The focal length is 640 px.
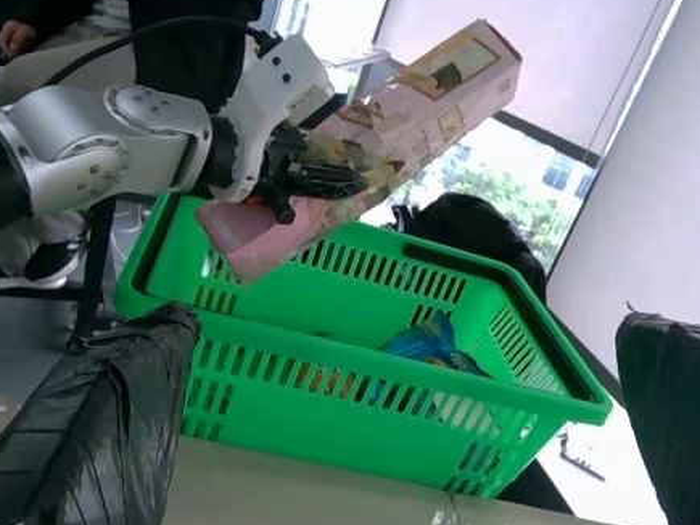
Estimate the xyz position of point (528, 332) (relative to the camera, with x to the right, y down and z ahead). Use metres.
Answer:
(0.182, 0.072, 0.649)

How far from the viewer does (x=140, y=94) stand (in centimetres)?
36.2

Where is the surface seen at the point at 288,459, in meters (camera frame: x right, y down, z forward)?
(-0.046, 0.150, 0.477)

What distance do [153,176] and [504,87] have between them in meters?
0.282

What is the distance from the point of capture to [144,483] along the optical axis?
7.6 cm

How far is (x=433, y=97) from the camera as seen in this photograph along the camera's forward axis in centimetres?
48.3

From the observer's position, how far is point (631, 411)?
97 millimetres

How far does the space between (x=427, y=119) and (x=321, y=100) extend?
0.111 metres

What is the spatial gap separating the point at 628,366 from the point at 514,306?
2.024 feet

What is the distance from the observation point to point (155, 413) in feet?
0.262

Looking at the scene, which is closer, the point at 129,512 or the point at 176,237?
the point at 129,512

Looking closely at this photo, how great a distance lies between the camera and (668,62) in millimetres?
995

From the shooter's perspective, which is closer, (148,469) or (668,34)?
(148,469)

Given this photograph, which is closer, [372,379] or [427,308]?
[372,379]

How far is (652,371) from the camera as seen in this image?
91 millimetres

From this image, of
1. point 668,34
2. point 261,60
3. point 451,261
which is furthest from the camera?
point 668,34

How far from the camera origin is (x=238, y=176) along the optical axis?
407 millimetres

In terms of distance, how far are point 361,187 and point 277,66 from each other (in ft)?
0.389

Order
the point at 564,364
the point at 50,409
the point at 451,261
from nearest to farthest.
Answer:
the point at 50,409
the point at 564,364
the point at 451,261

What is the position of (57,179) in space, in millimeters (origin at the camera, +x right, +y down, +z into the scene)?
(-148, -42, 318)

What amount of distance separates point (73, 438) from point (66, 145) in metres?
0.288

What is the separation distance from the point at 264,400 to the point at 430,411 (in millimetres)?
127

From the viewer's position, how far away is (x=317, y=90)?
1.280ft
